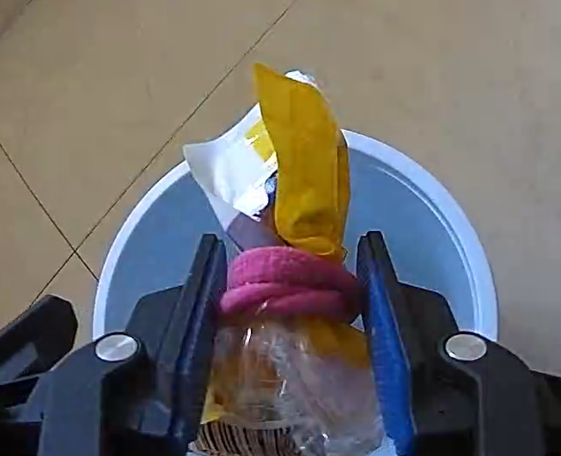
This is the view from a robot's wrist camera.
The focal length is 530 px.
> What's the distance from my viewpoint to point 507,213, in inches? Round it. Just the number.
21
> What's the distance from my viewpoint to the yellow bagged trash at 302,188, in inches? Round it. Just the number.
4
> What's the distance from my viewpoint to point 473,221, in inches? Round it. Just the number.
21
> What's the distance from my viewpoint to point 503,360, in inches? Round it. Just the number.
3
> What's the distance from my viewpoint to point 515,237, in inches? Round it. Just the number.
20
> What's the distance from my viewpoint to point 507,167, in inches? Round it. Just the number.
21
